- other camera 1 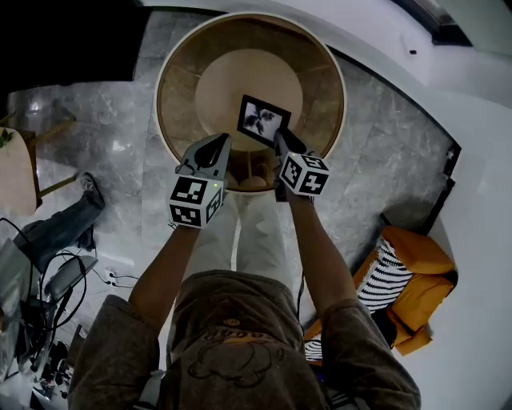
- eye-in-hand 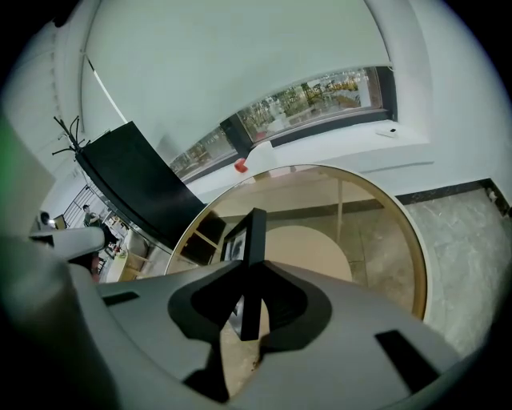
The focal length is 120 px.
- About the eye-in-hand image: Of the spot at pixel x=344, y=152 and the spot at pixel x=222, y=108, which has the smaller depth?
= spot at pixel x=344, y=152
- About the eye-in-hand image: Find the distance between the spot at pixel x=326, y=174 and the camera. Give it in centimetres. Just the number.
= 29.8
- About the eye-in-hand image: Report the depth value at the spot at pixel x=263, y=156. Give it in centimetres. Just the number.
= 54.9
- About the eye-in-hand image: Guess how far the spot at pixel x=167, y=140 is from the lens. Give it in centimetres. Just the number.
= 74.1
